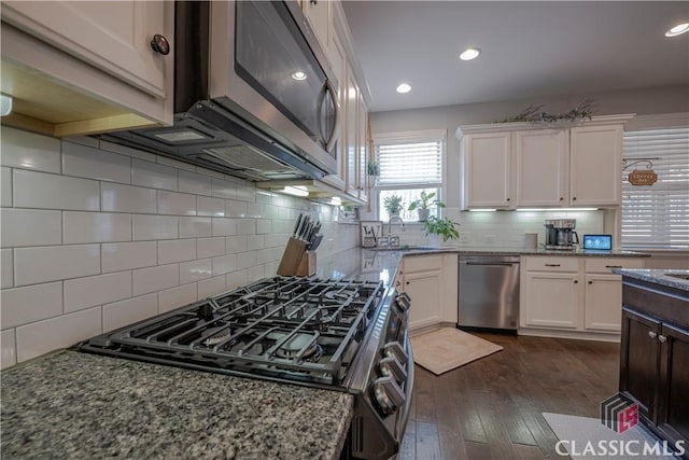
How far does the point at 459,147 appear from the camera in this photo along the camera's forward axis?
365cm

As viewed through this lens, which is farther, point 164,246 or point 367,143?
point 367,143

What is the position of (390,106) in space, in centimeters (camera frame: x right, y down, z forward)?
(57, -155, 367)

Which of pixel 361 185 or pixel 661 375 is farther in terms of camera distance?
pixel 361 185

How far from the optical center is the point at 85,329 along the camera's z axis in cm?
68

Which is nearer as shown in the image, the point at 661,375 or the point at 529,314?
the point at 661,375

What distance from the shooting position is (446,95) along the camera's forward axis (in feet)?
11.2

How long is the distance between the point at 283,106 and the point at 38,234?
2.01 feet

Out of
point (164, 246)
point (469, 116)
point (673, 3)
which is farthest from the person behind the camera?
point (469, 116)

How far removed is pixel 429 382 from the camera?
6.80 ft

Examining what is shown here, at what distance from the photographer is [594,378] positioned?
2146 mm

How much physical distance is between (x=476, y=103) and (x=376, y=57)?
64.5 inches

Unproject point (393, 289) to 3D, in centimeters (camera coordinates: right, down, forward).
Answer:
(23, 28, 136)

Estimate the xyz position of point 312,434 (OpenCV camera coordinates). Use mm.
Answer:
(-41, 263, 377)

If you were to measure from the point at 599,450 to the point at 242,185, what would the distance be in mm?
2172

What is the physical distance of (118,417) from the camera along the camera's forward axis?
0.41 m

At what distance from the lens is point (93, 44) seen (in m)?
0.42

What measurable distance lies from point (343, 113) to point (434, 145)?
2.34 metres

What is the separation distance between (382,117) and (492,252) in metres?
2.15

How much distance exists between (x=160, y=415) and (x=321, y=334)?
0.37 metres

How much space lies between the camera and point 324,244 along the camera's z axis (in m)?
2.35

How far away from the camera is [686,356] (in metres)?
1.32

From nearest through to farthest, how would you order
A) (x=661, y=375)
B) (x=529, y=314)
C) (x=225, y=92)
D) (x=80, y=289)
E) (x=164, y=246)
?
1. (x=225, y=92)
2. (x=80, y=289)
3. (x=164, y=246)
4. (x=661, y=375)
5. (x=529, y=314)
